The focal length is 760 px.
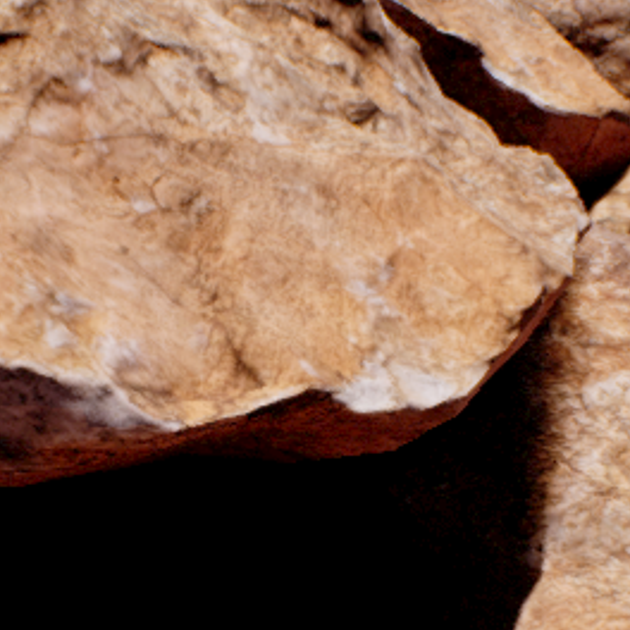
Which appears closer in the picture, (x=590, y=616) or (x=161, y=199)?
(x=161, y=199)

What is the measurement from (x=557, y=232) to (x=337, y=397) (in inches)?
686

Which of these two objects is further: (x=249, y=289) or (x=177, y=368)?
(x=249, y=289)

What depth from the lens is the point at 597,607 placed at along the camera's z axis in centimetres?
2621

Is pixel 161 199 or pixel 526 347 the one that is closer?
pixel 161 199

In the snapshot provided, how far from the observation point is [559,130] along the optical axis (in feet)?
161

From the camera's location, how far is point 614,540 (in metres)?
29.5

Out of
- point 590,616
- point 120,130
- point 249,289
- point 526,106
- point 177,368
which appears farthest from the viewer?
point 526,106

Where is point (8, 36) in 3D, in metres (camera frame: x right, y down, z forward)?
(-7.73, -6.63, 20.56)

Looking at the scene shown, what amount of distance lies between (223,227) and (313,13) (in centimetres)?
1658

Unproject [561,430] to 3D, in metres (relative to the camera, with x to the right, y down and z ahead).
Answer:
(10.81, 5.36, 34.16)

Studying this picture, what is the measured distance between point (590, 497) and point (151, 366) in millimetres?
21497

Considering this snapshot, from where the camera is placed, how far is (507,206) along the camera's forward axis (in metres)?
32.6

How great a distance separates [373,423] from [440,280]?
5.79 metres

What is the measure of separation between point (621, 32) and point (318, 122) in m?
47.3

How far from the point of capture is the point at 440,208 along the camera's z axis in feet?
84.8

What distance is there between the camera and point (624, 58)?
65964 mm

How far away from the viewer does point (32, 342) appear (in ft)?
47.6

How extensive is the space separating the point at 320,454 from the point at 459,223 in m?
8.75

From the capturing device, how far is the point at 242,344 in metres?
18.2

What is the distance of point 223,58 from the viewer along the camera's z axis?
27.1 m

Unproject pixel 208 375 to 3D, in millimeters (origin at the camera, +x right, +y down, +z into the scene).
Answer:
(-2483, 1506, 17595)

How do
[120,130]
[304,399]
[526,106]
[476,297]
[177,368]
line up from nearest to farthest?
[177,368] → [304,399] → [120,130] → [476,297] → [526,106]
